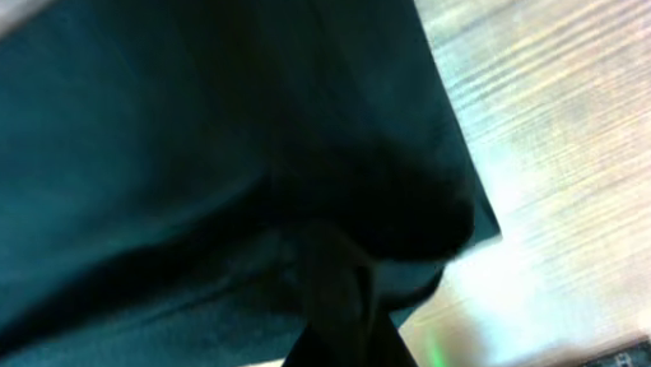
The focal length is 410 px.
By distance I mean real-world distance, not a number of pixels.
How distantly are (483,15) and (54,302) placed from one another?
0.178 meters

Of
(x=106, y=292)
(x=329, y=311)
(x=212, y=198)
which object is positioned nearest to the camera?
(x=329, y=311)

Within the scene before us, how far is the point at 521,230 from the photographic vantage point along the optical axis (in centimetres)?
17.7

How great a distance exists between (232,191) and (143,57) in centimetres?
4.8

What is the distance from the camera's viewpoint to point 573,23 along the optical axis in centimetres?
11.3

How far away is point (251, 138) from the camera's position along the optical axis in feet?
0.399

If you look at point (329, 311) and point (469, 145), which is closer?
point (329, 311)

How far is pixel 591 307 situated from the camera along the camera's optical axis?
238mm

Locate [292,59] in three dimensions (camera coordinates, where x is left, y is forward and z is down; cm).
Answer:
(0.8, 10.7, -3.2)

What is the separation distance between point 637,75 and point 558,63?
0.032m

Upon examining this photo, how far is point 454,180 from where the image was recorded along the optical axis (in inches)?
5.62

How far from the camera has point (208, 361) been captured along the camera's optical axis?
204mm

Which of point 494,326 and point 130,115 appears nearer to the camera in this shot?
point 130,115

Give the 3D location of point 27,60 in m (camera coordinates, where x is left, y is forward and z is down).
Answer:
(0.071, 0.101, -0.029)

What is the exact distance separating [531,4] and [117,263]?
15.7cm

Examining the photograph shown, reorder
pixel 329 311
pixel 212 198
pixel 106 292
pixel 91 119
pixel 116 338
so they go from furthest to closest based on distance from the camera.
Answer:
pixel 116 338
pixel 106 292
pixel 212 198
pixel 91 119
pixel 329 311

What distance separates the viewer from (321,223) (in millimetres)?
147

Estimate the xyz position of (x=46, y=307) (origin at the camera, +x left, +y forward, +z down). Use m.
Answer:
(0.104, 0.162, 0.046)

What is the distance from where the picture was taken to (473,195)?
15.3 cm

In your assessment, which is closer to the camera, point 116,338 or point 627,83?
point 627,83

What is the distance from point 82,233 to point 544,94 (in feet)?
0.515

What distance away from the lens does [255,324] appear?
0.185 meters

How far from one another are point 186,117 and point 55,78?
32mm
